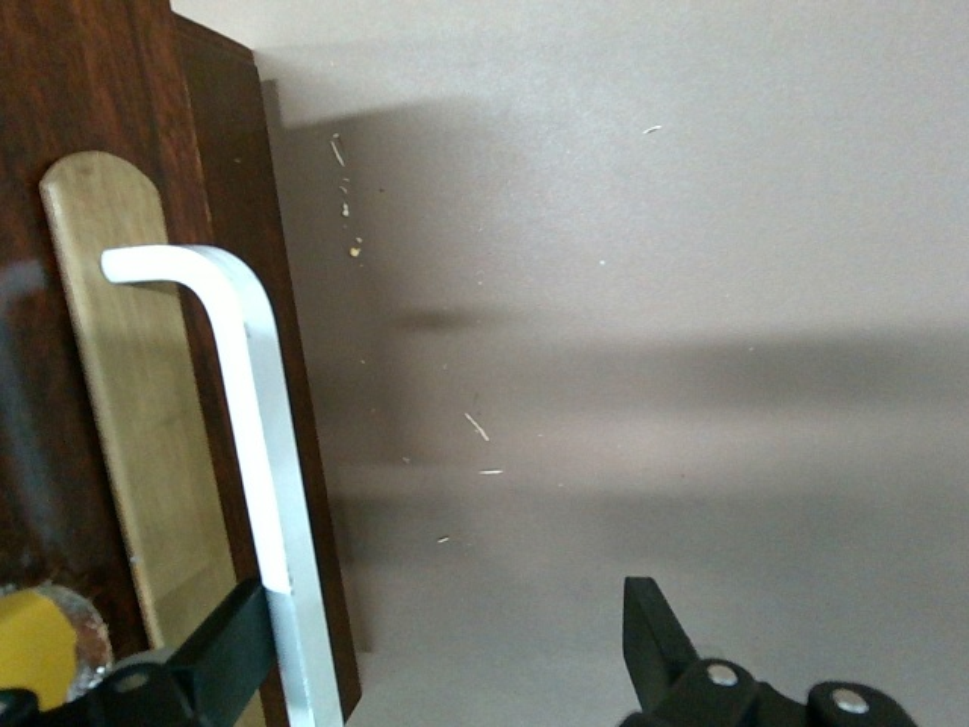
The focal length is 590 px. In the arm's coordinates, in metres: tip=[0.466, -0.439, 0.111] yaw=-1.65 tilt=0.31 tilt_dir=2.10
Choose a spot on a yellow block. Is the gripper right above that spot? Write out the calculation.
Yellow block: pixel (38, 662)
Going straight down, the gripper lands at: (531, 439)
Offset right in the picture: about -0.075 m
Offset up in the picture: about 0.010 m, ignoring height (the point only appears below the landing spot because of the viewpoint)
Picture right, in the arm's axes = (cos(yaw), sin(yaw)) = (cos(-1.65), sin(-1.65)) = (-0.079, -0.997)
Picture up, in the arm's axes = (-sin(yaw), cos(yaw)) = (0.997, -0.079)
Move = offset right * picture right + offset up * picture up = -0.075 * (-0.079, -0.997) + 0.010 * (0.997, -0.079) = (0.016, 0.074) m
New position = tip + move = (0.466, -0.439) + (0.016, 0.074) = (0.482, -0.365) m
Distance to move = sqrt(0.016^2 + 0.074^2) = 0.076 m
Lined up (within 0.02 m)? 0.076 >= 0.02, so no
